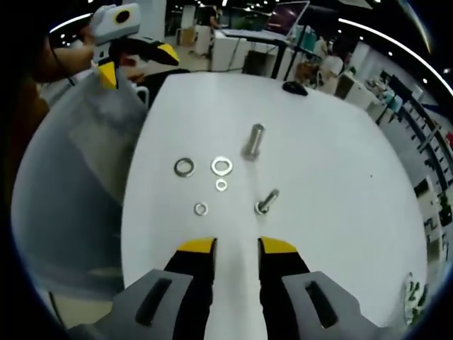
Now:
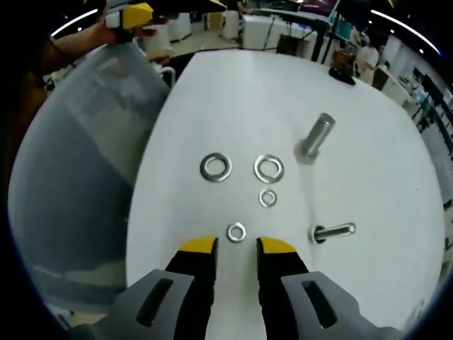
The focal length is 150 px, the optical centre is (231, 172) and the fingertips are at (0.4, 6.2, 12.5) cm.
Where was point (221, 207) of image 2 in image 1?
[189, 193]
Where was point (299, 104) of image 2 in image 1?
[249, 117]
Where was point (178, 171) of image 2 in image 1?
[158, 171]
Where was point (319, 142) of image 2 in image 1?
[256, 145]
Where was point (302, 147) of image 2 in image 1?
[246, 149]
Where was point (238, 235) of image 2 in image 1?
[202, 210]
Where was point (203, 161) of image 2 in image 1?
[176, 163]
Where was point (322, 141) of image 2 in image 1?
[258, 144]
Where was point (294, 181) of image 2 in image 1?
[241, 173]
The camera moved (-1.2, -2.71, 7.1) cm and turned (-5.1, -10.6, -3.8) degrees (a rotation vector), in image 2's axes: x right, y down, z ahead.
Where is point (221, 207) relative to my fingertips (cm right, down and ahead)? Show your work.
Match in image 1: (189, 193)
Lens distortion: small
With the camera's turn undone = (189, 193) rotated by (5.1, 10.6, 3.8) degrees = (217, 177)
Parallax in y = 177 − 207 = -30 px
Pixels from centre = 177 − 172 = 5 px
Depth = (focal length × move down − pixels from centre × move ahead) ÷ parallax = (150 × (-2.71) − 5 × 7.1) ÷ (-30) = (-406.5 − 35.5) ÷ (-30) = -442 ÷ (-30) = 14.7 cm
Right of the camera = (x − centre x) × depth ÷ focal length = (221 − 231) × 14.7 ÷ 150 = -1.0 cm
Down from the camera = (y − centre y) × depth ÷ focal length = (207 − 172) × 14.7 ÷ 150 = 3.4 cm
Offset = (right, down, depth) − fingertips = (-1.0, 3.4, 14.7) − (0.4, 6.2, 12.5) = (-1.4, -2.8, 2.2) cm
Between the fingers? no
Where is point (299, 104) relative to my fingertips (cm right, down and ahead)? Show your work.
Match in image 1: (249, 117)
Lens distortion: too large to triangulate
Depth ≈ 22.5 cm
Right of the camera ≈ 11.8 cm
Down from the camera ≈ -12.0 cm
Offset = (right, down, depth) − fingertips = (11.8, -12.0, 22.5) − (0.4, 6.2, 12.5) = (11.4, -18.2, 10.0) cm
Between the fingers? no
